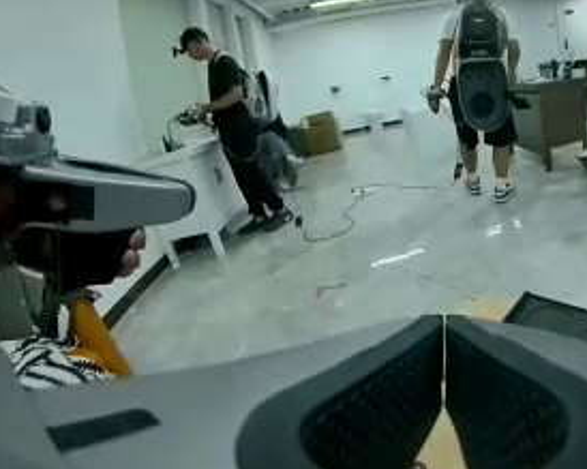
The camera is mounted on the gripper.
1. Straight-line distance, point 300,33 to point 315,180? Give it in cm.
295.8 centimetres
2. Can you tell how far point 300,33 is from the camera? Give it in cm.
500.4 centimetres
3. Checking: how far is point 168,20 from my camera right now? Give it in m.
3.246 metres
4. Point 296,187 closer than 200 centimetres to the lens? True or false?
False
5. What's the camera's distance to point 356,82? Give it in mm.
5057 millimetres
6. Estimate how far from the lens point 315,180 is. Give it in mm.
3864 millimetres
